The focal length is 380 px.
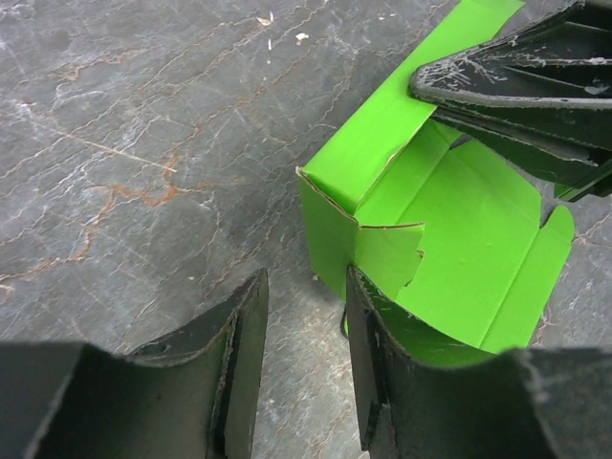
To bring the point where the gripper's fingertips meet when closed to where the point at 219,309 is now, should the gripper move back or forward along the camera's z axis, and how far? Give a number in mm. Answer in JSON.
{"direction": "back", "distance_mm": 46}

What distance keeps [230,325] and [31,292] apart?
12.8cm

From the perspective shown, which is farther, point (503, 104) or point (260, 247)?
point (260, 247)

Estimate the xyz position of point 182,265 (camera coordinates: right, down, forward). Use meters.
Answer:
(-0.064, 0.017, 0.183)

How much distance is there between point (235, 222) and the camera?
196 millimetres

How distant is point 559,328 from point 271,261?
0.182 m

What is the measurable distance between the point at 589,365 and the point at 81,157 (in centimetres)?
21.2

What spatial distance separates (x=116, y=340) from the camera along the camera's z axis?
0.549 feet

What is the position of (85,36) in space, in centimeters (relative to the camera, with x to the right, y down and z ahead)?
(-12.4, -10.6, 20.3)

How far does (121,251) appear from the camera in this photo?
178 millimetres

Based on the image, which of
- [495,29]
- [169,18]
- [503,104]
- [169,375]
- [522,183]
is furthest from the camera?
[522,183]

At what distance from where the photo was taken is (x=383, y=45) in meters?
0.255

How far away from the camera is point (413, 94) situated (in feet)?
0.472

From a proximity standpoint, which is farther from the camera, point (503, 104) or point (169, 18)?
point (169, 18)

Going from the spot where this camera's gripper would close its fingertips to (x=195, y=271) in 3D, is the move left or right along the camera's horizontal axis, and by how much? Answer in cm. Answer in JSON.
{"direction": "left", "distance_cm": 5.5}

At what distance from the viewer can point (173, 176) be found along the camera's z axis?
0.194 metres

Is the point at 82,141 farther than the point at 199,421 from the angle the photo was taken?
Yes

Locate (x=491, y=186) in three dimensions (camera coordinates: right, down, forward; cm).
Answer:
(11.6, -2.8, 24.0)

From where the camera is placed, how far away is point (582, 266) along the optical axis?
246 mm

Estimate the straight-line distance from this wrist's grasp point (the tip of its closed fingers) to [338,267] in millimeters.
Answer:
16

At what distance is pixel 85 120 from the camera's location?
7.51 inches

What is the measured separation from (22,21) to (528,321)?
32.8 cm

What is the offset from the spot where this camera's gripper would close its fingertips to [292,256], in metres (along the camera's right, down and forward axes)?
(-0.008, -0.006, 0.049)

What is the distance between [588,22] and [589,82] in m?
0.034

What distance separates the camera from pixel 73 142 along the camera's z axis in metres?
0.186

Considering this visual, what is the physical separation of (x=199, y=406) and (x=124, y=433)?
1.8 centimetres

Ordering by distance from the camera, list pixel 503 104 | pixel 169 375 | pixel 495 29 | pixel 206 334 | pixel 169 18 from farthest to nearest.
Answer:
1. pixel 169 18
2. pixel 495 29
3. pixel 503 104
4. pixel 206 334
5. pixel 169 375
